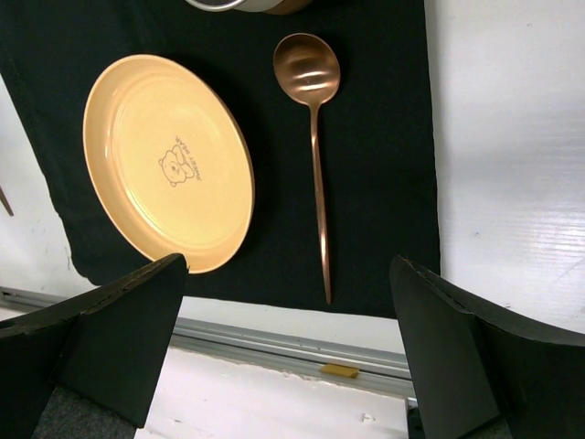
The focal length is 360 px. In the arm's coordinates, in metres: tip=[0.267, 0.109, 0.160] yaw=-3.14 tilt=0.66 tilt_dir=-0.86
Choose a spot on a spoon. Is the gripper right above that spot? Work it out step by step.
Spoon: at (307, 72)
Where the gripper would land: (378, 179)
Error right in the picture ≈ -0.052 m
Error up in the picture ≈ 0.073 m
Picture right, in the arm's axes = (cos(yaw), sin(yaw)) = (cos(-3.14), sin(-3.14)) = (-1.000, -0.002)
Picture up, in the arm's axes = (-sin(yaw), cos(yaw)) = (0.002, -1.000)
Move = error right * picture right + error up * picture up = -0.052 * (-1.000, -0.002) + 0.073 * (0.002, -1.000) = (0.052, -0.073) m
Target = tip + move = (0.267, 0.109) + (0.052, -0.073) = (0.319, 0.036) m
Length of the move = sqrt(0.052^2 + (-0.073)^2) = 0.090 m
Lined up (within 0.02 m)? 0.090 >= 0.02, so no
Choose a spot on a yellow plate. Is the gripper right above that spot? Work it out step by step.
Yellow plate: at (167, 157)
Where the gripper would land: (378, 179)
Error right in the picture ≈ -0.201 m
Error up in the picture ≈ -0.003 m
Picture right, in the arm's axes = (cos(yaw), sin(yaw)) = (cos(-3.14), sin(-3.14)) = (-1.000, -0.002)
Picture up, in the arm's axes = (-sin(yaw), cos(yaw)) = (0.002, -1.000)
Move = error right * picture right + error up * picture up = -0.201 * (-1.000, -0.002) + (-0.003) * (0.002, -1.000) = (0.201, 0.003) m
Target = tip + move = (0.267, 0.109) + (0.201, 0.003) = (0.468, 0.112) m
Length of the move = sqrt(0.201^2 + 0.003^2) = 0.201 m
Lined up (within 0.02 m)? 0.201 >= 0.02, so no
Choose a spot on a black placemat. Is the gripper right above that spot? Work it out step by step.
Black placemat: at (58, 45)
Where the gripper would land: (378, 179)
Error right in the picture ≈ -0.331 m
Error up in the picture ≈ 0.099 m
Picture right, in the arm's axes = (cos(yaw), sin(yaw)) = (cos(-3.14), sin(-3.14)) = (-1.000, -0.002)
Picture up, in the arm's axes = (-sin(yaw), cos(yaw)) = (0.002, -1.000)
Move = error right * picture right + error up * picture up = -0.331 * (-1.000, -0.002) + 0.099 * (0.002, -1.000) = (0.331, -0.098) m
Target = tip + move = (0.267, 0.109) + (0.331, -0.098) = (0.598, 0.011) m
Length of the move = sqrt(0.331^2 + (-0.098)^2) = 0.345 m
Lined up (within 0.02 m)? 0.345 >= 0.02, so no
